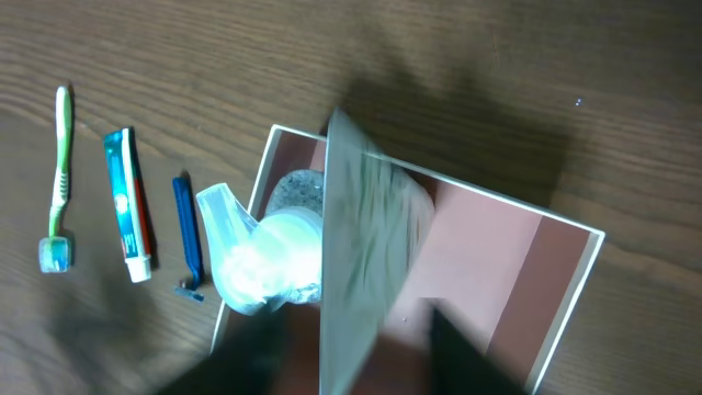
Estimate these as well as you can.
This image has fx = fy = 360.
**Question:** Would tapping the toothpaste tube from the left move it closer to the middle of the image?
**Answer:** Yes

**Question:** Which way should the gripper drift, right or left, to steer clear of the toothpaste tube?
**Answer:** Right

